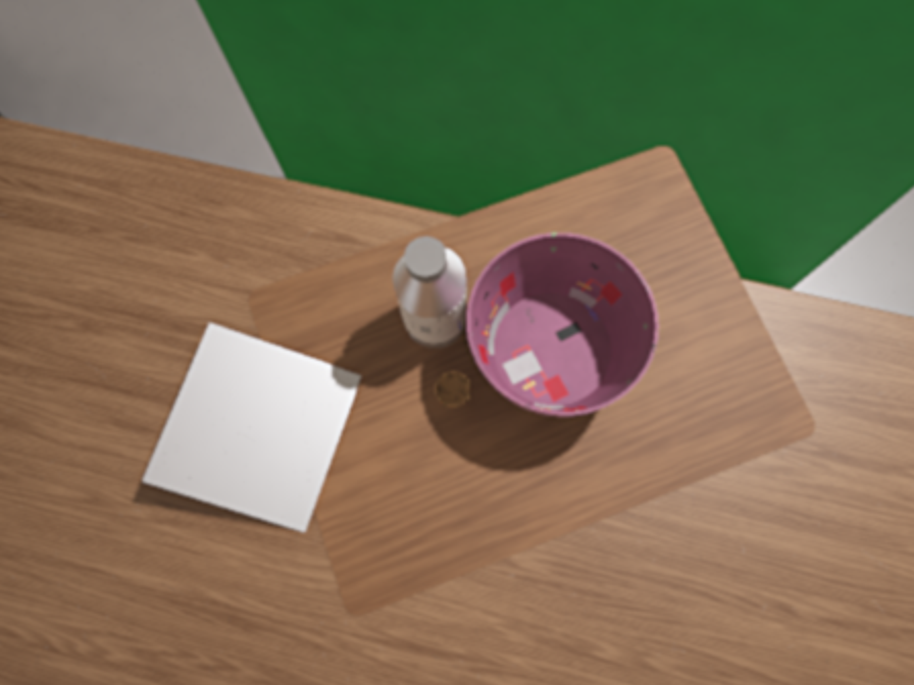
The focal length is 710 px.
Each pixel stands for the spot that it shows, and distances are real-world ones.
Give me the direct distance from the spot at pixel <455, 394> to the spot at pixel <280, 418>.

0.15 m.

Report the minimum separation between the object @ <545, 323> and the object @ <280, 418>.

0.11 m.

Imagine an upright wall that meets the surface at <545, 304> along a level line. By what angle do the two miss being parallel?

88 deg.

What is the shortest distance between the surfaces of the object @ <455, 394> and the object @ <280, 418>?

0.07 m.

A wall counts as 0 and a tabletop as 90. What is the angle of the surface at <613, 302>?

18 deg.

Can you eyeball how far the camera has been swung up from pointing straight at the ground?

17 deg.

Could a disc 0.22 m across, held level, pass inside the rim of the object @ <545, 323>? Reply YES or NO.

NO.

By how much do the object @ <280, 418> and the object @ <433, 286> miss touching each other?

0.06 m.

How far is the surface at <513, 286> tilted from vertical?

19 deg.

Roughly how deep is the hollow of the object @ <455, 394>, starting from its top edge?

0.01 m.

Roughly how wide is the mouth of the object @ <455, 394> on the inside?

0.03 m.

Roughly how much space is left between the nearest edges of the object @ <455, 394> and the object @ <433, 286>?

0.03 m.

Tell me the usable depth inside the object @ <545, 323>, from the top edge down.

0.08 m.

